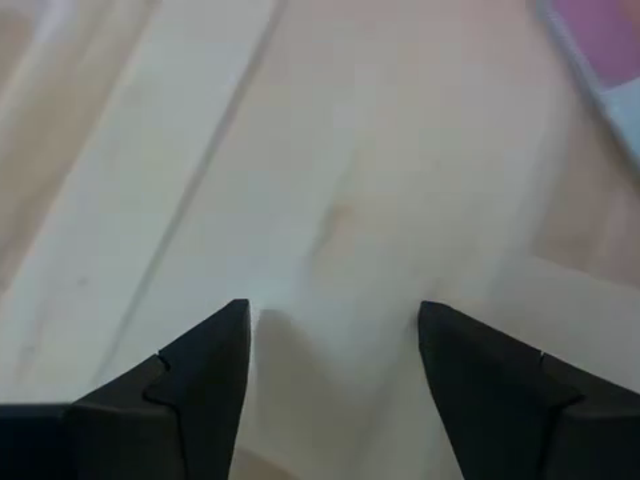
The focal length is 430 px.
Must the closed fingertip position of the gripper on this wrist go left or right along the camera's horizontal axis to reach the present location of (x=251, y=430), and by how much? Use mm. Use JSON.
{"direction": "left", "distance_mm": 21}

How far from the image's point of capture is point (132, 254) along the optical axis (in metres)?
0.121

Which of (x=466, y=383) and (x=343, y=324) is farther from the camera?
(x=343, y=324)

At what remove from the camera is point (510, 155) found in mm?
110

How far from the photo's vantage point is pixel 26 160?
0.441 feet

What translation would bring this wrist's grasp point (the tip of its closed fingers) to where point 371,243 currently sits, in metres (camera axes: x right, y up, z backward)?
(0.009, 0.019, 0.000)

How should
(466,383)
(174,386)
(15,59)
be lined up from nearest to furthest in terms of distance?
(174,386), (466,383), (15,59)

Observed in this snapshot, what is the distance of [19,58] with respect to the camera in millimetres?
145

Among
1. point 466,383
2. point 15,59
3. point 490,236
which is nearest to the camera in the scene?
point 466,383

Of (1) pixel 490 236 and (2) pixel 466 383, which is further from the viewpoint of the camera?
(1) pixel 490 236

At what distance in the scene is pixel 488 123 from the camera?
0.369 feet

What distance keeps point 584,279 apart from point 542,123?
0.039 meters

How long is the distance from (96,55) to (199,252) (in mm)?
80

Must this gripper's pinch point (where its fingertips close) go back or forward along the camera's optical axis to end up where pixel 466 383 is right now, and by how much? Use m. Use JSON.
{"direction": "back", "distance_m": 0.026}

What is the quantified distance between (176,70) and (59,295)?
0.253 feet

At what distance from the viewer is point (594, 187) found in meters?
0.105

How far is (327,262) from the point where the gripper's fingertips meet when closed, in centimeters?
1.5

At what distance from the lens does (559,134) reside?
109mm

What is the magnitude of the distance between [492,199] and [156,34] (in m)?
0.115

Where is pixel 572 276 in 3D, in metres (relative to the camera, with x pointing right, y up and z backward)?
(0.057, -0.008, -0.101)

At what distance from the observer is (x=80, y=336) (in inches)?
4.62

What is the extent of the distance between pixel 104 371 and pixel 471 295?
0.098 metres

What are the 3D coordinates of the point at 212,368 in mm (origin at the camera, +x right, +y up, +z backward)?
(-18, -22, -73)

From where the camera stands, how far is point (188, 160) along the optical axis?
0.408ft

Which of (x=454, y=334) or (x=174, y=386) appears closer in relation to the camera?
(x=174, y=386)

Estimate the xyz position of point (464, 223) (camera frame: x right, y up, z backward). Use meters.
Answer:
(0.035, 0.004, -0.108)
